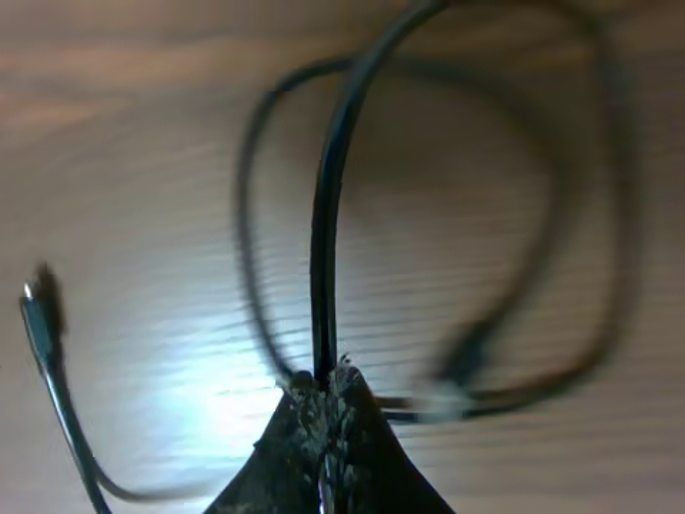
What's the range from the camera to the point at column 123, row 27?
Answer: About 152 millimetres
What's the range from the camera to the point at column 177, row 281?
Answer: About 168 millimetres
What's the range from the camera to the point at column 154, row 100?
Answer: About 156 millimetres
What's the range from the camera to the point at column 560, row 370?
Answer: About 173 millimetres
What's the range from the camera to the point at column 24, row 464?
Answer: About 184 millimetres
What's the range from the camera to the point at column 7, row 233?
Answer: About 166 millimetres
